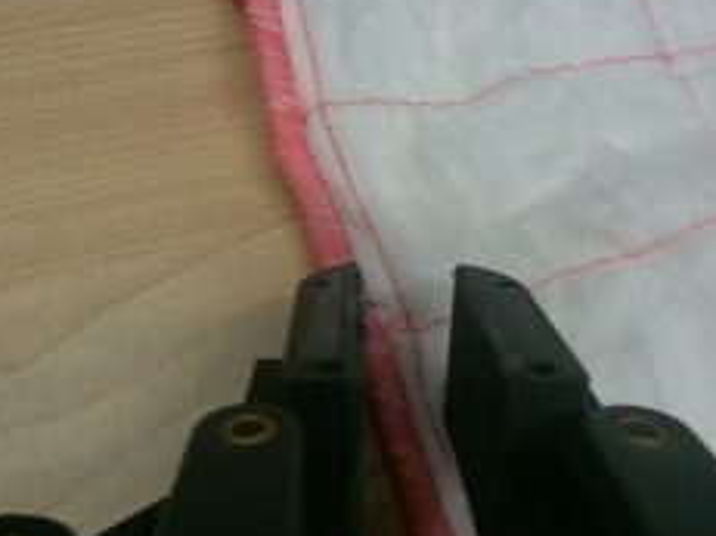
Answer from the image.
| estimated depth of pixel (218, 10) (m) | 0.16 |
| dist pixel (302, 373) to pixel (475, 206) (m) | 0.07 |
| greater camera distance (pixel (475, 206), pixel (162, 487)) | pixel (475, 206) |
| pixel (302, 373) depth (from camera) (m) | 0.07 |
